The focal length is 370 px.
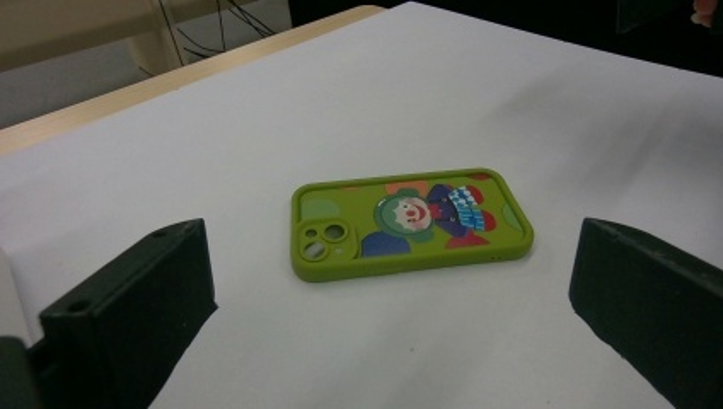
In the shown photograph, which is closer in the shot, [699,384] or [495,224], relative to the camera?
[699,384]

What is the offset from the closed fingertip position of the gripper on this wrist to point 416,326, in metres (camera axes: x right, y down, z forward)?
(0.021, 0.059, 0.088)

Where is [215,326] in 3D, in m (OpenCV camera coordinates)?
(-0.079, 0.066, 0.200)

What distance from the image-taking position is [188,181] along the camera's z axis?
0.29 m

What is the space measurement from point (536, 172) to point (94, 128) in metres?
0.40

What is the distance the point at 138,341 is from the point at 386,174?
243mm

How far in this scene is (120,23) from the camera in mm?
1493

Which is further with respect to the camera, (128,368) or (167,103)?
(167,103)

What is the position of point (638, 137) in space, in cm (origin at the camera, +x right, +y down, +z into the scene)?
(25.1, -6.1, 33.3)

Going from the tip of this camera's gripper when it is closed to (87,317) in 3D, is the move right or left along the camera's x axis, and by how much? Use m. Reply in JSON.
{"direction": "left", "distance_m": 0.051}

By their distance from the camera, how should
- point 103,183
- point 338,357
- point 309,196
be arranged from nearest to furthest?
1. point 338,357
2. point 309,196
3. point 103,183

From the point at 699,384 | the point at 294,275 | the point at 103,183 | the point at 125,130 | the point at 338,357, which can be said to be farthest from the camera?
the point at 125,130

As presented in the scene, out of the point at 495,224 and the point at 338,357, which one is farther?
the point at 495,224

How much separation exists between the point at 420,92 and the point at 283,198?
205 millimetres

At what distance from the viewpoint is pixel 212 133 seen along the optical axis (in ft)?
1.11

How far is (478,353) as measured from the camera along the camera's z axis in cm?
19.0

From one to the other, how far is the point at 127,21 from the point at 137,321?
1.88 metres

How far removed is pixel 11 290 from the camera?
0.21 metres

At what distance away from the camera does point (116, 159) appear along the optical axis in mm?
309

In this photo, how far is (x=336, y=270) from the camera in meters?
0.22

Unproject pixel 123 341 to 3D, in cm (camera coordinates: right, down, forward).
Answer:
(-4.0, 2.3, 6.1)

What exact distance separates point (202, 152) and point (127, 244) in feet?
0.34

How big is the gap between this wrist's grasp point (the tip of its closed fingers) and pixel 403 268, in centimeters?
11.6

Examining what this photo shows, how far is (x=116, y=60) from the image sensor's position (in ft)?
6.93

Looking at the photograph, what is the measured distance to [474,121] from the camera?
35.3 centimetres

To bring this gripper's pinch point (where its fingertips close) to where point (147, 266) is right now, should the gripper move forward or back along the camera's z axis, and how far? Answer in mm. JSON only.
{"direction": "back", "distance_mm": 45}

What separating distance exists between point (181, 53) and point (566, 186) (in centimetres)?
176.4
